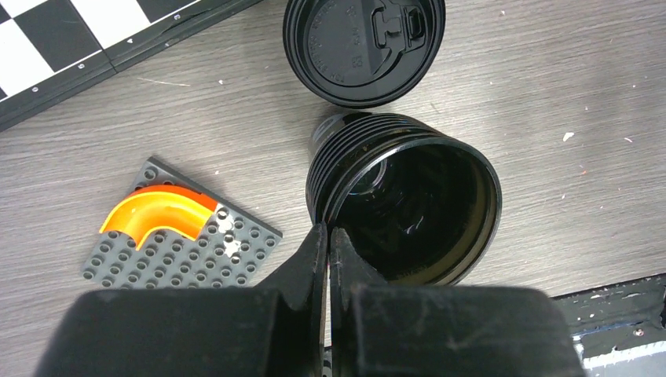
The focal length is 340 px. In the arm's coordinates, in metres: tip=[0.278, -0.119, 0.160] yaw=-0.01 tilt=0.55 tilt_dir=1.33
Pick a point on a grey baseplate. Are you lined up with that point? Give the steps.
Grey baseplate: at (177, 262)
Where the gripper would land: (306, 156)
Gap right in the image: about -0.117 m
Gap up in the image: about -0.094 m
Image right, in the arm's axes = (cos(yaw), sin(yaw)) = (cos(-0.01), sin(-0.01)) = (1.000, -0.010)
Image up, in the arm's axes = (-sin(yaw), cos(yaw)) = (0.010, 1.000)
Move = gap right * image right + gap up * image up = -0.117 * (1.000, -0.010) + (-0.094) * (0.010, 1.000) = (-0.118, -0.093) m
Goal = tip + move = (0.278, -0.119) + (-0.118, -0.093) = (0.160, -0.212) m
Length of the move = sqrt((-0.118)^2 + (-0.093)^2) = 0.150 m
Lined up (within 0.02 m)? 0.150 >= 0.02, so no
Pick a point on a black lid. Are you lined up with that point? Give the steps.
Black lid: at (361, 43)
Where the gripper would land: (306, 156)
Gap right in the image: about 0.031 m
Gap up in the image: about 0.081 m
Image right, in the arm's axes = (cos(yaw), sin(yaw)) = (cos(-0.01), sin(-0.01)) = (1.000, -0.010)
Image up, in the arm's axes = (-sin(yaw), cos(yaw)) = (0.010, 1.000)
Move = gap right * image right + gap up * image up = 0.031 * (1.000, -0.010) + 0.081 * (0.010, 1.000) = (0.032, 0.081) m
Goal = tip + move = (0.278, -0.119) + (0.032, 0.081) = (0.310, -0.038) m
Length of the move = sqrt(0.032^2 + 0.081^2) = 0.087 m
Lined up (within 0.02 m)? 0.087 >= 0.02, so no
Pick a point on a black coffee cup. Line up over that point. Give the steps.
Black coffee cup: at (403, 184)
Where the gripper would land: (306, 156)
Gap right in the image: about 0.055 m
Gap up in the image: about 0.000 m
Image right, in the arm's axes = (cos(yaw), sin(yaw)) = (cos(-0.01), sin(-0.01)) = (1.000, -0.010)
Image up, in the arm's axes = (-sin(yaw), cos(yaw)) = (0.010, 1.000)
Move = gap right * image right + gap up * image up = 0.055 * (1.000, -0.010) + 0.000 * (0.010, 1.000) = (0.055, -0.001) m
Goal = tip + move = (0.278, -0.119) + (0.055, -0.001) = (0.333, -0.120) m
Length of the move = sqrt(0.055^2 + (-0.001)^2) = 0.055 m
Lined up before the move (within 0.02 m)? 0.055 >= 0.02, so no
